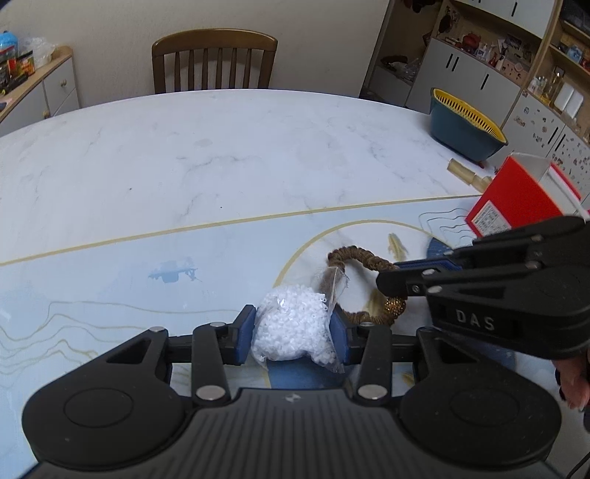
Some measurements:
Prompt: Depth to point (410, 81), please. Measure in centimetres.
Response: 218.0 cm

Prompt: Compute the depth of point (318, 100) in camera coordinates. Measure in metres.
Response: 0.447 m

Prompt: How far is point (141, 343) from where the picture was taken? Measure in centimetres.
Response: 8.4 cm

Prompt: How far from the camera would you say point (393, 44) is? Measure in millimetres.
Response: 2275 mm

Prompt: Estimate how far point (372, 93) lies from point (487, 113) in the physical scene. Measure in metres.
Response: 1.417 m

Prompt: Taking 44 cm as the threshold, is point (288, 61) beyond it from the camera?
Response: yep

